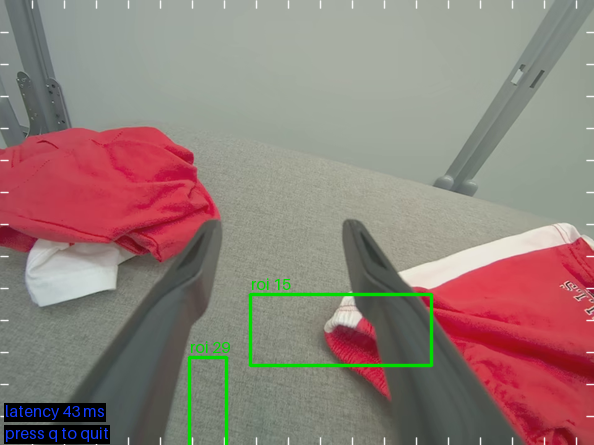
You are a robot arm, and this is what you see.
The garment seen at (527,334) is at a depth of twenty-one centimetres.
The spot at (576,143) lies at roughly sixty-six centimetres from the camera.
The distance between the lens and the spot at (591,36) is fifty-three centimetres.
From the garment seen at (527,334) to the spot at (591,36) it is sixty-four centimetres.
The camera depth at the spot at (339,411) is eighteen centimetres.
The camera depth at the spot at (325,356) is twenty centimetres.
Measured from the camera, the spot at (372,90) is sixty-three centimetres away.
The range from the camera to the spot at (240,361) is nineteen centimetres.
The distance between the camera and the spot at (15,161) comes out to twenty centimetres.
